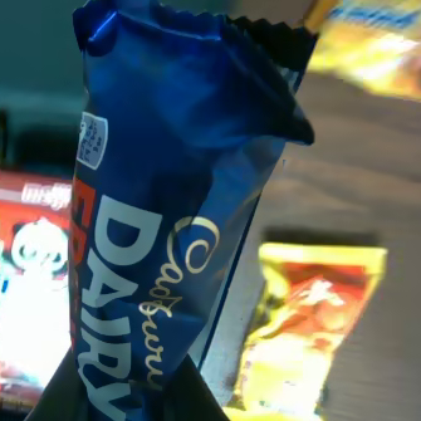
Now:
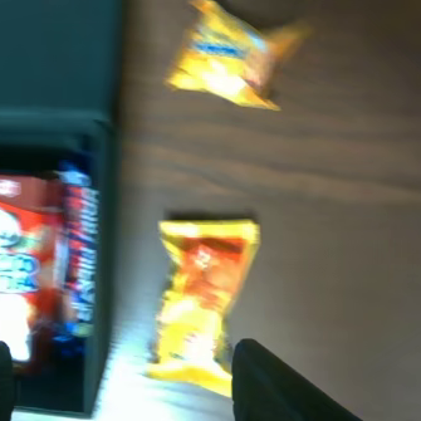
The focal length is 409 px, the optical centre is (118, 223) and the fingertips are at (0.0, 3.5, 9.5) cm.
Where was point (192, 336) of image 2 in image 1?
[290, 383]
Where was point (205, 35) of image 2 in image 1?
[368, 0]
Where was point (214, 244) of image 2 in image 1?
[327, 273]
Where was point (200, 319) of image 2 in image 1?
[303, 364]
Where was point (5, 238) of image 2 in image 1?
[57, 261]
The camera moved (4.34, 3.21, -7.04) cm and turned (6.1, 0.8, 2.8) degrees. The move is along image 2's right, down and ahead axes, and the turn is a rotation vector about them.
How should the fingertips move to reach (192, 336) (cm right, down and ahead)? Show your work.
Same point in image 1: (290, 383)
Lens distortion: small
Without the rotation = (290, 383) rotated by (-6.1, -0.8, -2.8) degrees = (300, 425)
Parallax in x = 300 - 192 = 108 px
Pixels from centre = 300 - 118 = 182 px
Depth = (focal length * move right - pixels from centre * move ahead) / parallax = (409 * 4.34 - 182 * (-7.04)) / 108 = (1775.06 - (-1281.28)) / 108 = 3056.34 / 108 = 28.3 cm
Right of the camera = (x - centre x) * depth / focal length = (192 - 118) * 28.3 / 409 = 5.1 cm
Down from the camera = (y - centre y) * depth / focal length = (336 - 223) * 28.3 / 409 = 7.8 cm
Offset = (right, down, depth) - fingertips = (5.1, 7.8, 28.3) - (0.0, 3.5, 9.5) = (5.1, 4.3, 18.8) cm
Between the fingers? no
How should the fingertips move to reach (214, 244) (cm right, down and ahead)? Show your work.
Same point in image 1: (327, 273)
Lens distortion: small
Without the rotation = (327, 273) rotated by (-6.1, -0.8, -2.8) degrees = (327, 307)
Parallax in x = 327 - 214 = 113 px
Pixels from centre = 327 - 118 = 209 px
Depth = (focal length * move right - pixels from centre * move ahead) / parallax = (409 * 4.34 - 209 * (-7.04)) / 113 = (1775.06 - (-1471.36)) / 113 = 3246.42 / 113 = 28.7 cm
Right of the camera = (x - centre x) * depth / focal length = (214 - 118) * 28.7 / 409 = 6.7 cm
Down from the camera = (y - centre y) * depth / focal length = (244 - 223) * 28.7 / 409 = 1.5 cm
Offset = (right, down, depth) - fingertips = (6.7, 1.5, 28.7) - (0.0, 3.5, 9.5) = (6.7, -2.0, 19.2) cm
Between the fingers? no
